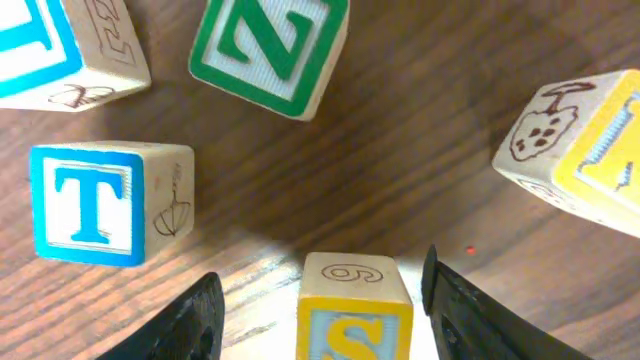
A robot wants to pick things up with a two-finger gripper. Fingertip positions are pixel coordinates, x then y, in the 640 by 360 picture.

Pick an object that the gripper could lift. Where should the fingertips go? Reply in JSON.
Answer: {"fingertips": [[27, 202], [262, 184]]}

